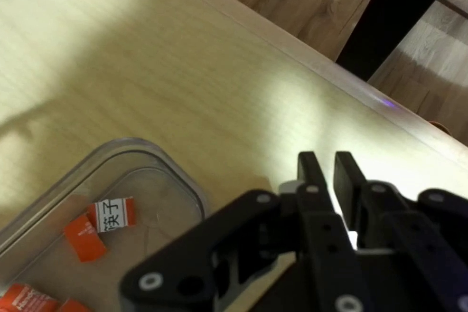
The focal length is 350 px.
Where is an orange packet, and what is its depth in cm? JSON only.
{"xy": [80, 232], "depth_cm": 22.2}
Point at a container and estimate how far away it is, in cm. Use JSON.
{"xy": [128, 168], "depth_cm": 24.5}
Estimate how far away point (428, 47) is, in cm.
120.9
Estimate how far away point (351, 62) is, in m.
0.709
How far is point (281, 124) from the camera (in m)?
0.265
